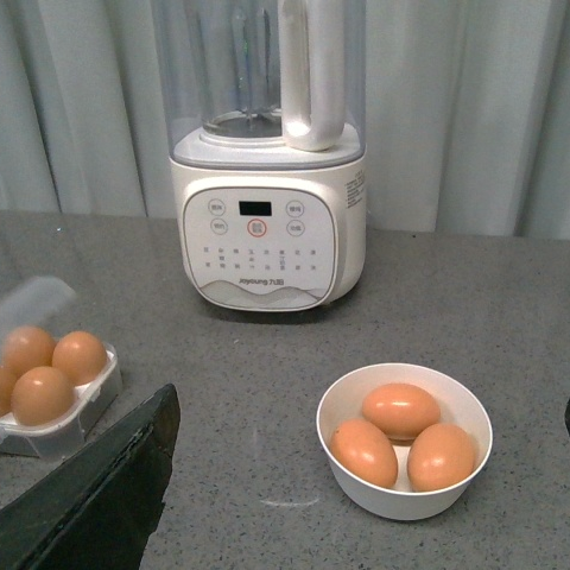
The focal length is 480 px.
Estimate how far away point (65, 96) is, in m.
0.651
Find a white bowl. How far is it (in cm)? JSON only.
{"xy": [397, 504], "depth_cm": 29.1}
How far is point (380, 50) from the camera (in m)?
0.614
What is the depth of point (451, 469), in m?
0.301
